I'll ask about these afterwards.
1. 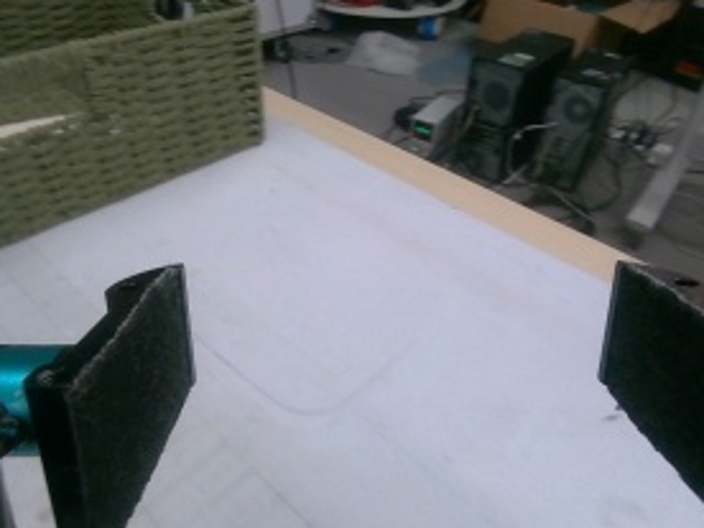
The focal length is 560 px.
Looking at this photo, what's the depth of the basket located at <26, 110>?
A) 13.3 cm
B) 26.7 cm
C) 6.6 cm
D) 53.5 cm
D) 53.5 cm
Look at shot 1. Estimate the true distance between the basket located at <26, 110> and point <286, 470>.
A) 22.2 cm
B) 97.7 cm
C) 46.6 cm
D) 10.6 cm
C) 46.6 cm
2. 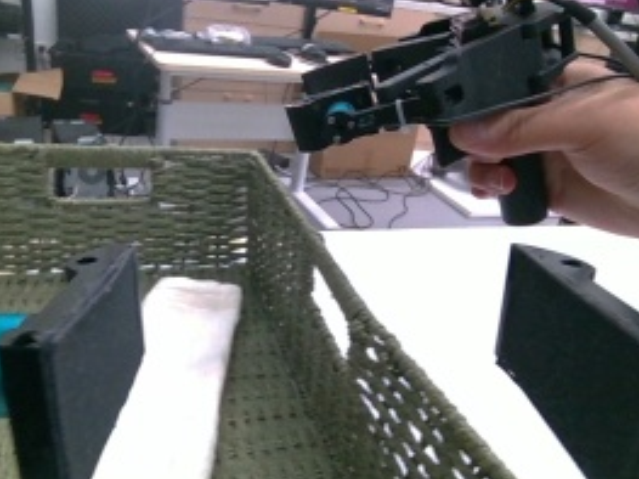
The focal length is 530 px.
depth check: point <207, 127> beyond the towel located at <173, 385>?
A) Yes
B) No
A) Yes
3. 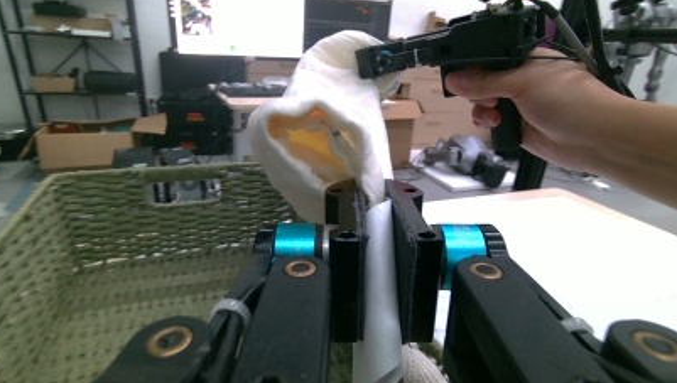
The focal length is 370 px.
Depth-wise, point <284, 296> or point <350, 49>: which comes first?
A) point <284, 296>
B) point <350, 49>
A) point <284, 296>
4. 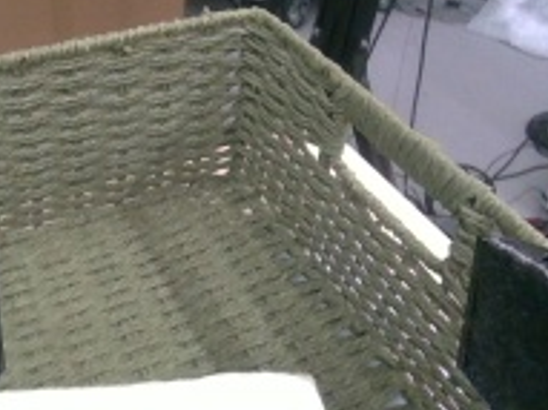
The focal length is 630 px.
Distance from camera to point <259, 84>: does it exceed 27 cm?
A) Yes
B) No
A) Yes
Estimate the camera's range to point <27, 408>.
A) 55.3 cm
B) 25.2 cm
B) 25.2 cm
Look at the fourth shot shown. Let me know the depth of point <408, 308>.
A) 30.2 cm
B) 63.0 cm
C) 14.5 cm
A) 30.2 cm
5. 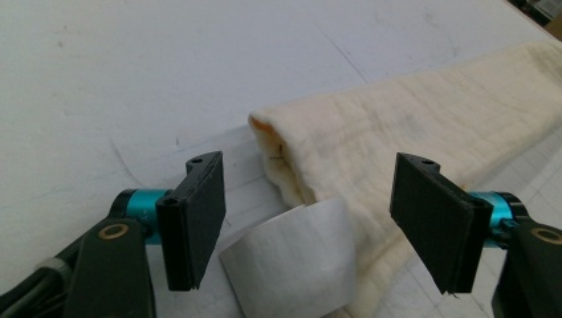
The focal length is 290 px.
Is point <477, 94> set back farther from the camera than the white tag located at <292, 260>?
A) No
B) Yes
B) Yes
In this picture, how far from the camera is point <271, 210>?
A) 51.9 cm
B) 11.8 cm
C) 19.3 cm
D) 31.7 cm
B) 11.8 cm
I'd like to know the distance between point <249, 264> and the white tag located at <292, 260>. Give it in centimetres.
1.5 cm
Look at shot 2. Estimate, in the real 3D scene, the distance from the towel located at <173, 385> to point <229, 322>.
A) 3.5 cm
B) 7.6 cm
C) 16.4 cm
B) 7.6 cm
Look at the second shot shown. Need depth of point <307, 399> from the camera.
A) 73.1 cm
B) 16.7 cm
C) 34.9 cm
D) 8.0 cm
C) 34.9 cm
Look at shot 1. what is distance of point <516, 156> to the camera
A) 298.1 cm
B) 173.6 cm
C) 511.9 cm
B) 173.6 cm
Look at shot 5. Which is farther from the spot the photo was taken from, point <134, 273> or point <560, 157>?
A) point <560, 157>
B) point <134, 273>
A) point <560, 157>
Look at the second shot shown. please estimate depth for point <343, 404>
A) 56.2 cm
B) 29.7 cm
B) 29.7 cm
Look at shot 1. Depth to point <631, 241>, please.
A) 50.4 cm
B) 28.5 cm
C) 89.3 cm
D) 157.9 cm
D) 157.9 cm
